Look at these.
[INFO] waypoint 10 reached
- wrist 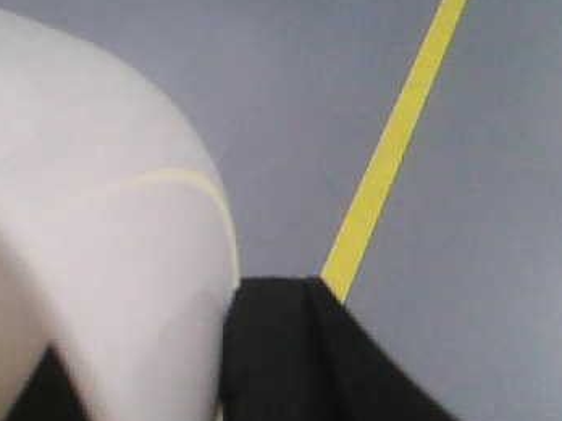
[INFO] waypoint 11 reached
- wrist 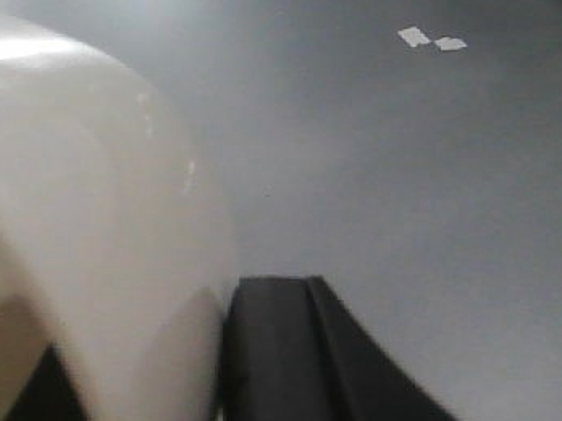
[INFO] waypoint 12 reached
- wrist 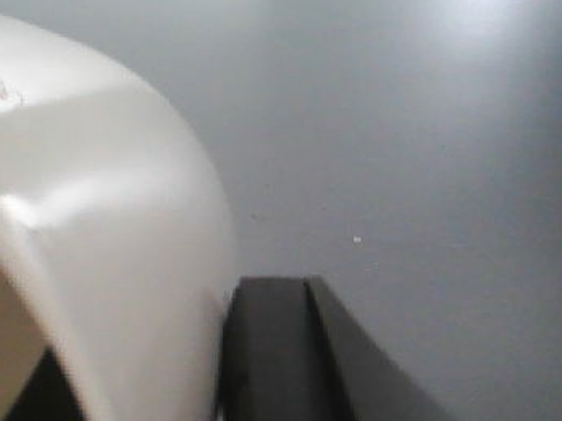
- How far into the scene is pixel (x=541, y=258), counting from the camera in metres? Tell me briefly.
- 1.38 m or so.
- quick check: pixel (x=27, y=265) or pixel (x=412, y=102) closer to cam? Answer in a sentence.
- Pixel (x=27, y=265) is in front.
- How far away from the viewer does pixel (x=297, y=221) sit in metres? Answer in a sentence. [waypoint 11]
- It's about 1.40 m away.
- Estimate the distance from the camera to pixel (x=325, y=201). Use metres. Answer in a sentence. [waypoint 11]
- Pixel (x=325, y=201) sits about 1.43 m away.
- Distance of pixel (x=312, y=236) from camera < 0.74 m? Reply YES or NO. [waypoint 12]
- NO
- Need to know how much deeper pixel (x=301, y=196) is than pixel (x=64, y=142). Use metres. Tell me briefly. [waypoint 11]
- About 1.33 m further away.
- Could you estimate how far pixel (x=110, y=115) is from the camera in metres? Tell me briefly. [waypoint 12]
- Roughly 0.11 m.
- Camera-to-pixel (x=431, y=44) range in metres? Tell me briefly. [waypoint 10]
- 1.80 m.
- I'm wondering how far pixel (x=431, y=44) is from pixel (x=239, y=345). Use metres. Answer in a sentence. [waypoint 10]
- It comes to 1.77 m.
